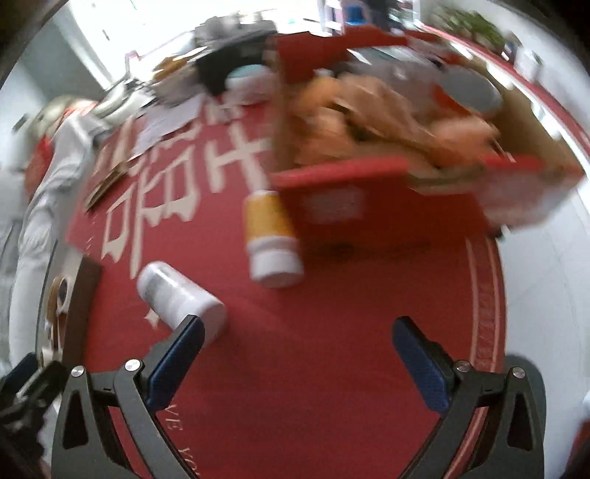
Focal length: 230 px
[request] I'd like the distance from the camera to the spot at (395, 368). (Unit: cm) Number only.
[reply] 12.0
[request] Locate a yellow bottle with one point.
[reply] (270, 235)
